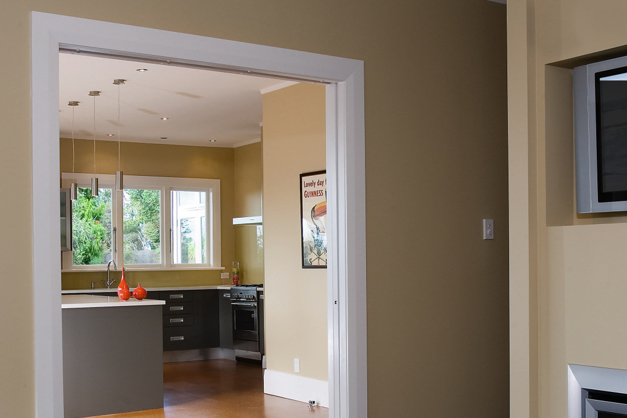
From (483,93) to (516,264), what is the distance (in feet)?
5.43

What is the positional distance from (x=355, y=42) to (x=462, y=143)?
2.87 ft

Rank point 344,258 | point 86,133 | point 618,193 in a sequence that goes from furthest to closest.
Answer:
point 86,133
point 344,258
point 618,193

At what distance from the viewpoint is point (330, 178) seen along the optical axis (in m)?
4.54

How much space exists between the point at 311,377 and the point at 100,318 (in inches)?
70.1

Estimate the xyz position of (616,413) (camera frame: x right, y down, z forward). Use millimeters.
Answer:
(1156, 779, 3303)

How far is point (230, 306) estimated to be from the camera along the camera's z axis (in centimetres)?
1009

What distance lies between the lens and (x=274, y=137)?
7.81 metres

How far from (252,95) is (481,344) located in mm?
3708

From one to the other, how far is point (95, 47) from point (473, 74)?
221 centimetres

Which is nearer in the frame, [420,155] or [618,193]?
[618,193]

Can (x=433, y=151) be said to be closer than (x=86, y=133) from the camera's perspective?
Yes

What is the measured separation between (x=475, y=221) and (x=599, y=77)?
1.61 m

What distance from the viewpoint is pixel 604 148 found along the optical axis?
3.45 meters

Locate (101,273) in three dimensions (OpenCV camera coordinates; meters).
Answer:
(-2.40, 0.74, 10.04)

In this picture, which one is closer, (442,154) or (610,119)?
(610,119)

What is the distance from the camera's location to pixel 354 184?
4450mm

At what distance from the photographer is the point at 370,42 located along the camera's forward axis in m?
4.60

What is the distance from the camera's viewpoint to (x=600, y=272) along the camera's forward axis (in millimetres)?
3397

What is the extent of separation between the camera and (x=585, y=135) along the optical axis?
3524 millimetres

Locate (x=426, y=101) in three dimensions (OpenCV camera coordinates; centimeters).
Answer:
(61, -58, 480)

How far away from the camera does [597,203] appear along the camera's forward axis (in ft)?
11.4

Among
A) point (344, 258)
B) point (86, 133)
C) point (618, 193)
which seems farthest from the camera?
point (86, 133)
